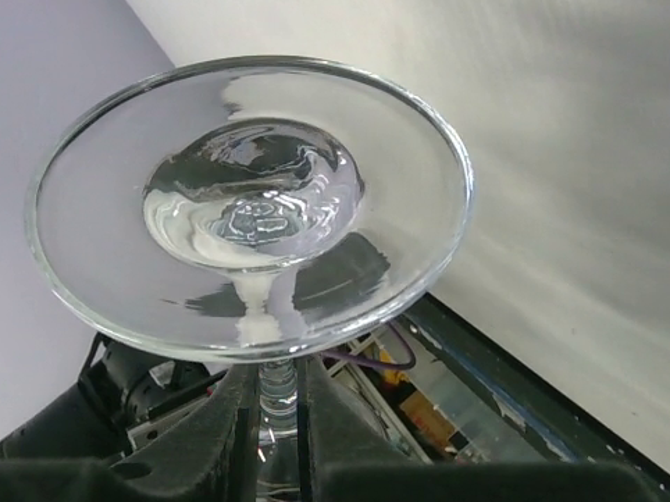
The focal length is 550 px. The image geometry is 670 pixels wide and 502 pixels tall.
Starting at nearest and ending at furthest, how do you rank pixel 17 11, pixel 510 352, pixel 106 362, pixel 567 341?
pixel 567 341
pixel 510 352
pixel 106 362
pixel 17 11

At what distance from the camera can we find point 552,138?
0.120 metres

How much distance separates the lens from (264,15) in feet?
0.768

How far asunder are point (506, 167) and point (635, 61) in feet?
0.197

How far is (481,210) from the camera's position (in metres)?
0.183

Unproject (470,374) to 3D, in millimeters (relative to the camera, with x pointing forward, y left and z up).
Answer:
(407, -101, -92)

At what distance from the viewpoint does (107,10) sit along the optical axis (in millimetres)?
710

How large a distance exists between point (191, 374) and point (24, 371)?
2.171 feet

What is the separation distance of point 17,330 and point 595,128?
891mm

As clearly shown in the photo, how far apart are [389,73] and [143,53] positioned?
2.218 feet

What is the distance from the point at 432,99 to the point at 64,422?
31.2cm

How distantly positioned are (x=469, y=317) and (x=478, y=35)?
211 mm

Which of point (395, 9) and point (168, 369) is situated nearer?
point (395, 9)

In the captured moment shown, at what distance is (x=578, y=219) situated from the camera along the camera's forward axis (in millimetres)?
134

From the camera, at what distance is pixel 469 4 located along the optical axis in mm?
113

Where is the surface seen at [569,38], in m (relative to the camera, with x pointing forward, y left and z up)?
(0.096, -0.039, 0.036)

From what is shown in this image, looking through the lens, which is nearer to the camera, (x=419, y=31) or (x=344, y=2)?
(x=419, y=31)

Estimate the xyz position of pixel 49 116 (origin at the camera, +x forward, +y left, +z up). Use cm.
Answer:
(72.5, 38.6, 18.2)

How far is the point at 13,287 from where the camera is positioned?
780 mm

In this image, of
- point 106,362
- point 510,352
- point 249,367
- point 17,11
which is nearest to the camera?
point 249,367

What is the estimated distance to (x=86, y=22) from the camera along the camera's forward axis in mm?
705

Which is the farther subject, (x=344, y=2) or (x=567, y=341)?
(x=567, y=341)

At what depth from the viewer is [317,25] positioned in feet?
0.624
